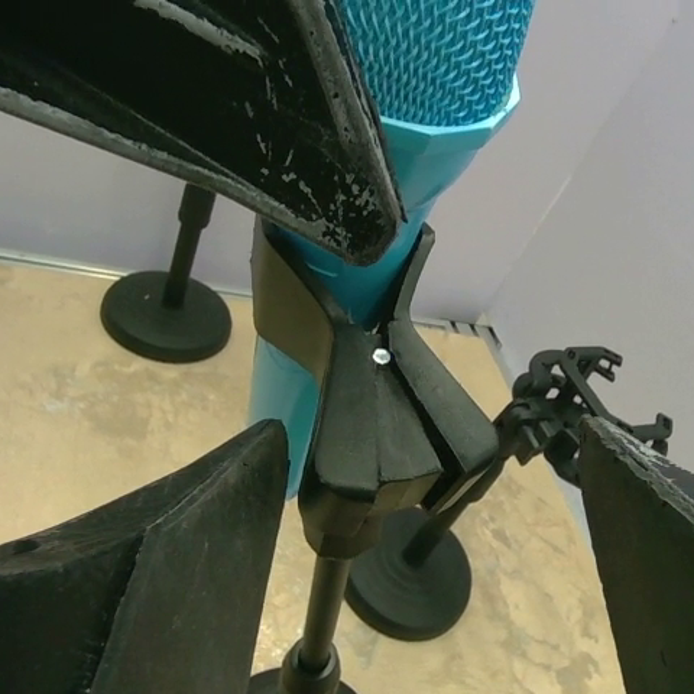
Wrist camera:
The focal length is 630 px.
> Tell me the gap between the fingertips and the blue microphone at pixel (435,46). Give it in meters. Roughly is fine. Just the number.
0.09
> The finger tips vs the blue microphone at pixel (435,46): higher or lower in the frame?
lower
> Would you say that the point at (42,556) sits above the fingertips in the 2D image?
no
